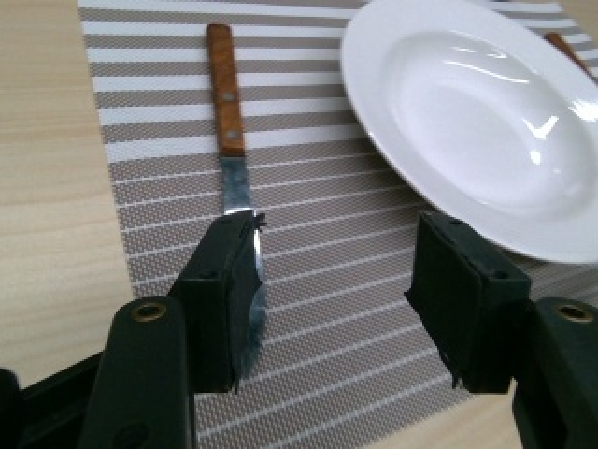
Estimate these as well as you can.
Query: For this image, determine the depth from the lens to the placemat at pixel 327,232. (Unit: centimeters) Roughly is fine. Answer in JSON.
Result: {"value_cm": 21}
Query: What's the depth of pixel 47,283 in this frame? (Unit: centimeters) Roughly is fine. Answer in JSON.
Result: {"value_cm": 16}
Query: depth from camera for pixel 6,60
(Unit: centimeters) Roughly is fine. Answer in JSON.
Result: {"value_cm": 21}
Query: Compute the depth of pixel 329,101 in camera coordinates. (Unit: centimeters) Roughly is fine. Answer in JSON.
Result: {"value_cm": 25}
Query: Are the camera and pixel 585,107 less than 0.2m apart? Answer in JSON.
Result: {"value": false}
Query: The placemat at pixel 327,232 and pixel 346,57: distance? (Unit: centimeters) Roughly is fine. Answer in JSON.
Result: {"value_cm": 10}
